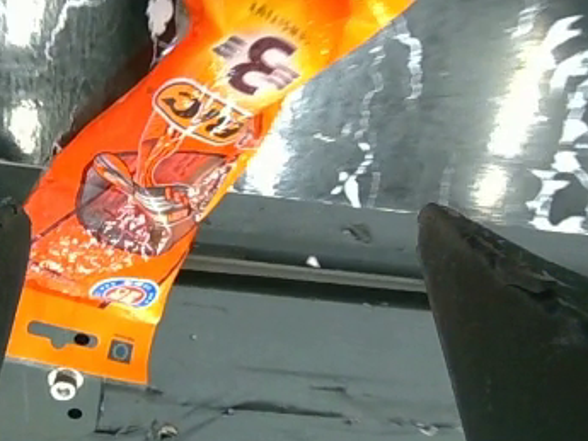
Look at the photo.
Prompt: Right or left: which way to slide the gripper toward the orange razor packet at (118, 206)?
Response: Left

Prompt: Robot, how far forward along the approach axis is the orange razor packet at (118, 206) from your fingertips? No need to be exact. Don't use digits.
Response: Four centimetres

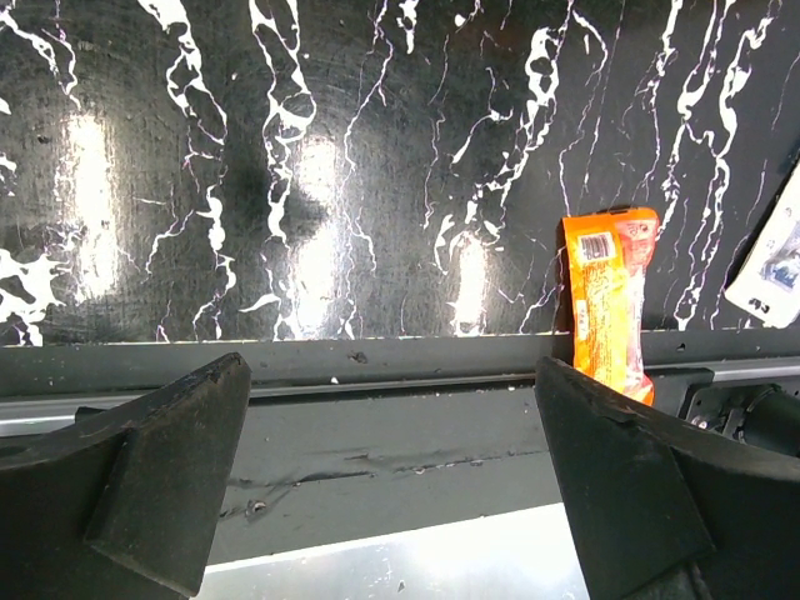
Prompt: Right or left: which way to slide the gripper toward the orange razor packet?
Response: Right

Prompt: Robot, how far forward along the approach axis is the orange razor packet from your fingertips? No need to be exact. Don't use digits.
Response: Seventeen centimetres

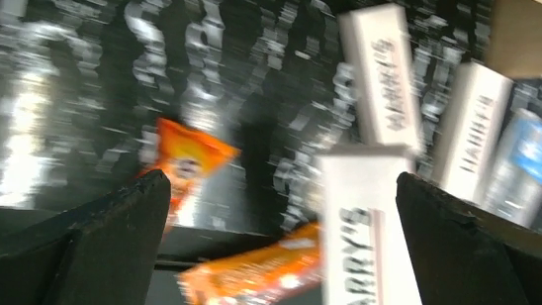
Prompt: Right or left: which way to slide the gripper toward the box at (373, 32)?
Response: Right

Prompt: Robot, how far forward along the approach axis is the box at (373, 32) from your fingertips? No need to be exact. Don't use digits.
Response: Twenty-six centimetres

